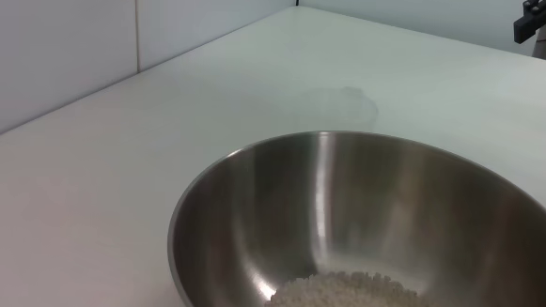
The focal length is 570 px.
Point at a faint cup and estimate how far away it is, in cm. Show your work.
Location: (340, 102)
Endpoints: (301, 107), (377, 109)
Apparent size = √((377 - 301)² + (109 - 107)²) = 76 px
Actual size ≈ 8.7 cm
Depth = focal length × actual size / apparent size = 570 × 8.7 / 76 = 65.2 cm
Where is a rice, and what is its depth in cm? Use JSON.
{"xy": [357, 299], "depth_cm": 37.8}
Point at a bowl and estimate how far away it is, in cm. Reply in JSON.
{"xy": [376, 191], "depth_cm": 41.5}
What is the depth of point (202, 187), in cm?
34.8
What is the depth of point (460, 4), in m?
0.884
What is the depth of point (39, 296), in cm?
36.7
